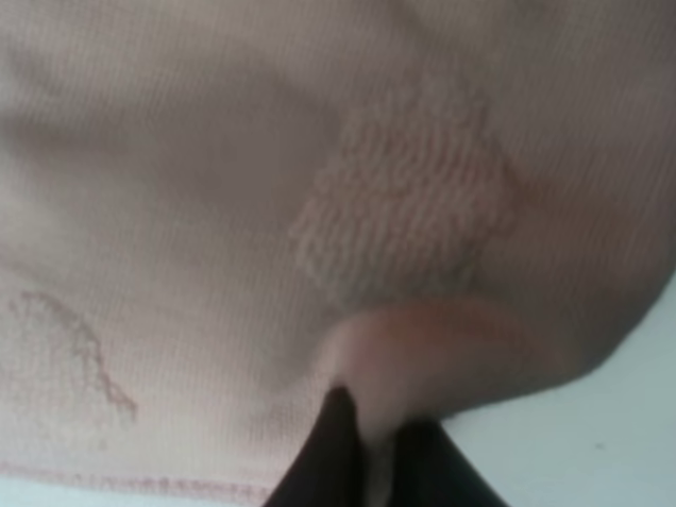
Where along the depth axis is the spot at pixel <221, 77>, counting from the camera?
a. 0.20 m
b. 0.11 m
Answer: b. 0.11 m
The spot at pixel <503, 116> and the spot at pixel <221, 77>: distance?
a. 0.02 m
b. 0.05 m
Answer: b. 0.05 m
How far is the spot at pixel <654, 336> from where the picture was taken?
a. 0.08 m
b. 0.13 m
Answer: b. 0.13 m
Distance of the spot at pixel <654, 336> relative to the spot at pixel <260, 134>?
a. 0.09 m
b. 0.05 m
c. 0.02 m
d. 0.01 m
Answer: a. 0.09 m
If I'm looking through this camera, how far away is the spot at pixel <571, 61>?
a. 0.16 m
b. 0.05 m
c. 0.07 m
d. 0.11 m
Answer: d. 0.11 m
